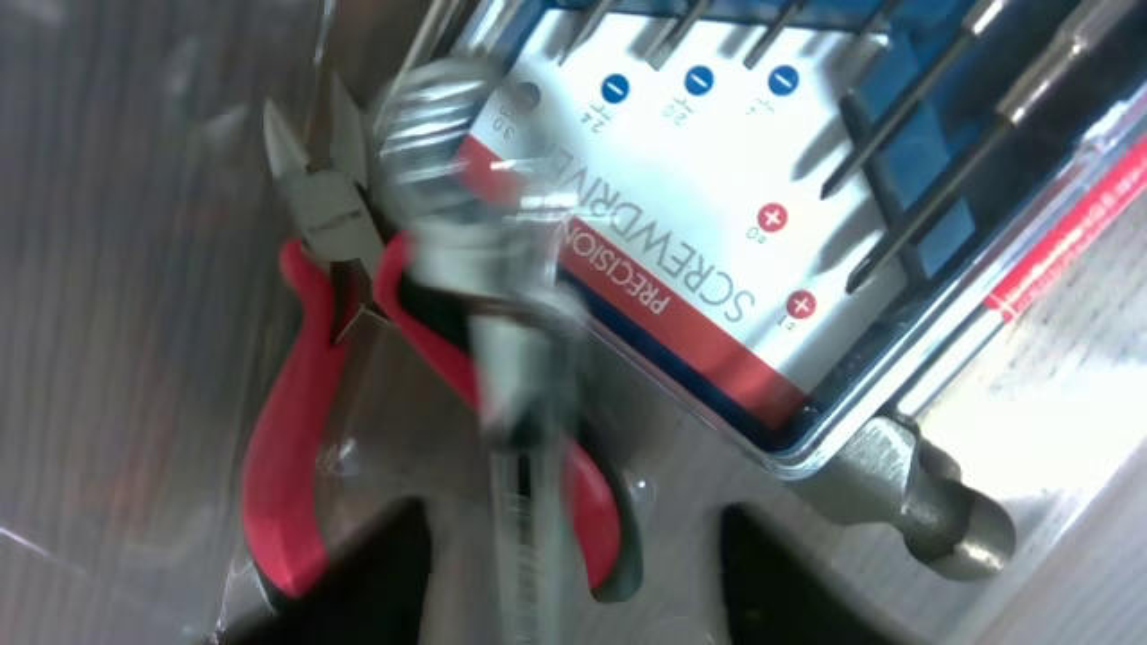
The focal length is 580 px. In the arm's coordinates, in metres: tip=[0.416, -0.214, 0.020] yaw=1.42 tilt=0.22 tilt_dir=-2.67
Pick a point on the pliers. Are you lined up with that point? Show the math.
Pliers: at (348, 233)
Spot straight below the gripper: (574, 519)
Error right in the picture ~ -0.038 m
Error up in the picture ~ 0.046 m
Picture right, in the arm's axes = (cos(yaw), sin(yaw)) = (cos(1.42), sin(1.42)) = (0.150, 0.989)
Picture up, in the arm's axes = (-sin(yaw), cos(yaw)) = (-0.989, 0.150)
Move = error right * picture right + error up * picture up = -0.038 * (0.150, 0.989) + 0.046 * (-0.989, 0.150) = (-0.051, -0.031) m
Goal = tip + move = (0.416, -0.214) + (-0.051, -0.031) = (0.365, -0.245) m
Distance to move = sqrt((-0.051)**2 + (-0.031)**2) = 0.060 m
Lined up (within 0.02 m)? 0.060 >= 0.02, so no
